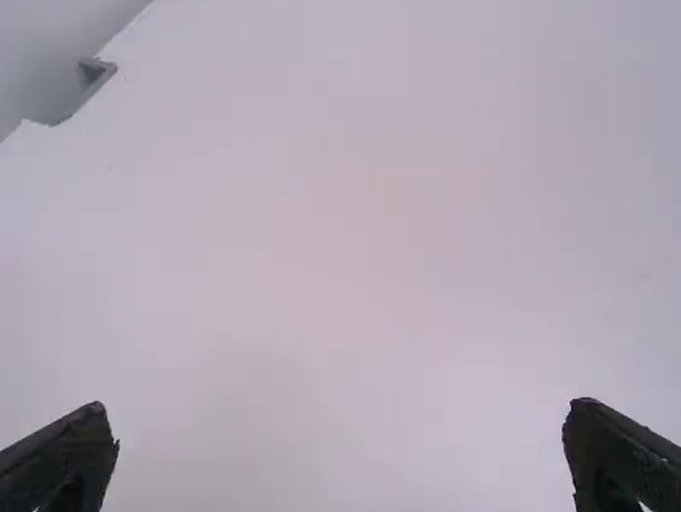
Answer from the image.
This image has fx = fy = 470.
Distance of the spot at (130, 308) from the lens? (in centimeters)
22.4 centimeters
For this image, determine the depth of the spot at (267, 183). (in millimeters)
257 millimeters
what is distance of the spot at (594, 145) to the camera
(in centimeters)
24.8 centimeters
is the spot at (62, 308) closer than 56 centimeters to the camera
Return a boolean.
true
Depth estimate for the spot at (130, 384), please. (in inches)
8.0 inches
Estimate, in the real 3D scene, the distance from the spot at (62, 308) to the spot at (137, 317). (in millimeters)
42 millimeters
